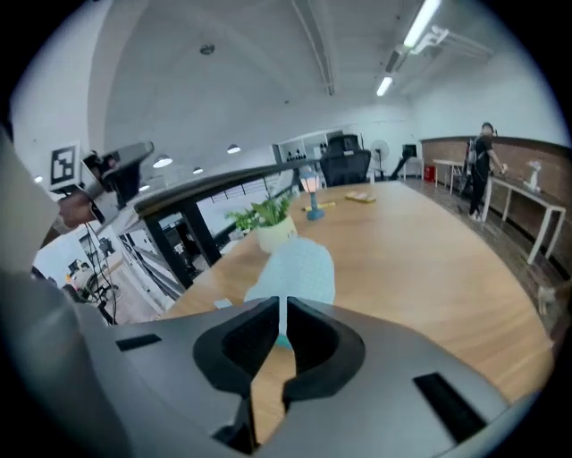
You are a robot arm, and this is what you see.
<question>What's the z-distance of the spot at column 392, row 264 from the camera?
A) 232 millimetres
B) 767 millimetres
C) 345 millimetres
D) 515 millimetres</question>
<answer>A</answer>
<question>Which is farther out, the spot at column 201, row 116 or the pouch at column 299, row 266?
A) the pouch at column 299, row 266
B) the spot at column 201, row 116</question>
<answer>B</answer>
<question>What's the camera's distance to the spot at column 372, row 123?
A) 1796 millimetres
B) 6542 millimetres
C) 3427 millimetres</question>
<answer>C</answer>
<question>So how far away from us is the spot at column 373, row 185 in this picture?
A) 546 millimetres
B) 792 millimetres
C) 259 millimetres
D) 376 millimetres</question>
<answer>B</answer>
